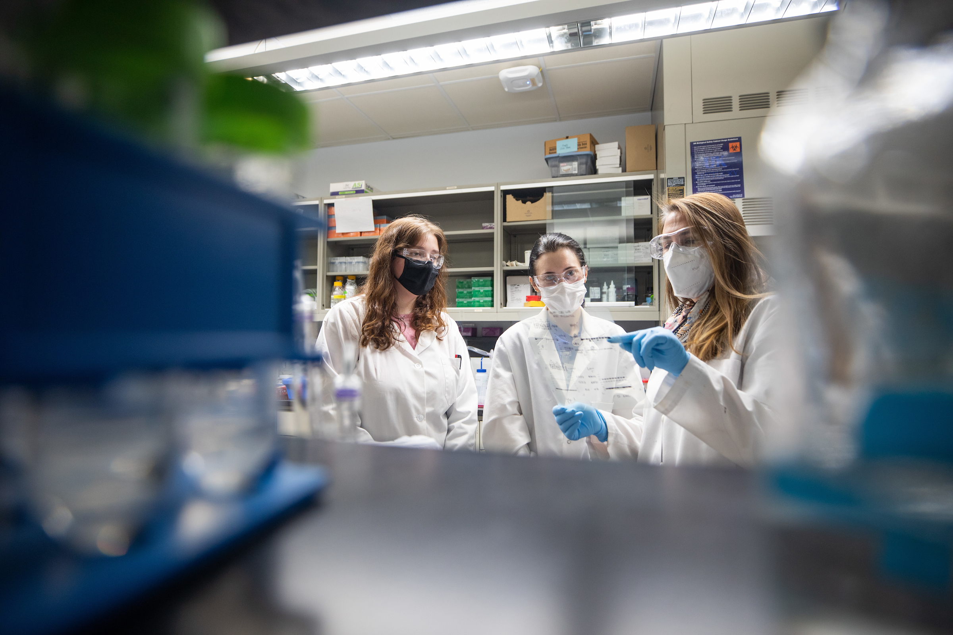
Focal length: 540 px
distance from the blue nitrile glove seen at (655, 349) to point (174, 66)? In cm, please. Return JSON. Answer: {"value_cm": 102.4}
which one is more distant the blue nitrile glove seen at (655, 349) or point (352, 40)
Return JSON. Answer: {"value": "blue nitrile glove seen at (655, 349)"}
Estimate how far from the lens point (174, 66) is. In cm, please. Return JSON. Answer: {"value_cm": 37.7}
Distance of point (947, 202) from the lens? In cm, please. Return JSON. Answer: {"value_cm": 37.5}
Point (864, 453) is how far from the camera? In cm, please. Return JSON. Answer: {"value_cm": 39.1}
